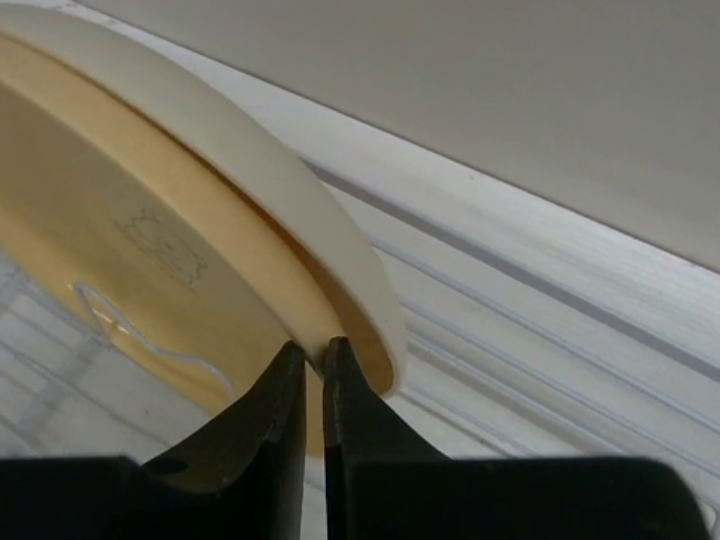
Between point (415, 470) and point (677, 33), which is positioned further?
point (677, 33)

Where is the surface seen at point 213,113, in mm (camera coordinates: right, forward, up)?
(-33, 129, 35)

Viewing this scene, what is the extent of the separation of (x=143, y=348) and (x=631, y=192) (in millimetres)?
255

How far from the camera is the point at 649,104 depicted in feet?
0.864

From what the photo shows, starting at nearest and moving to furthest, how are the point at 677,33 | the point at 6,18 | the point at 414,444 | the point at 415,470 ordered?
the point at 415,470
the point at 414,444
the point at 6,18
the point at 677,33

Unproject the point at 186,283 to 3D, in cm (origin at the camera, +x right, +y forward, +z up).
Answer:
(-6.0, 19.8, -0.4)

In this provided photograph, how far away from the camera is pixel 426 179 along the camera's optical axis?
34.5 cm

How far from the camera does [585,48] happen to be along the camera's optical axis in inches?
10.02

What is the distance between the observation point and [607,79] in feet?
0.859

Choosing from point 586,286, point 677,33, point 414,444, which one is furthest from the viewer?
point 586,286

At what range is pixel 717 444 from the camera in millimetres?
296

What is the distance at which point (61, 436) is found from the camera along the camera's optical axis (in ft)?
0.953

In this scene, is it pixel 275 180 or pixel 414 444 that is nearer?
pixel 414 444

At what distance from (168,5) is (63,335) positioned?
207 millimetres

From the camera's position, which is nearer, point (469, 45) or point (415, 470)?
point (415, 470)

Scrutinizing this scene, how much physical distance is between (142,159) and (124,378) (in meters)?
0.216

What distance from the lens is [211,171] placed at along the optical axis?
0.412 feet

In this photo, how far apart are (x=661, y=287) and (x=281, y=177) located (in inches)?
10.50

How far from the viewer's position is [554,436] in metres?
0.295

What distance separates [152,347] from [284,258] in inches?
4.92

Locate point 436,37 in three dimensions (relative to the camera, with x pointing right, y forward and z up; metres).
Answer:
(0.036, 0.284, 0.113)

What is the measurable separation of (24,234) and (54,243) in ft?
0.040

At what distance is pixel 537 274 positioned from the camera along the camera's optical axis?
0.328m
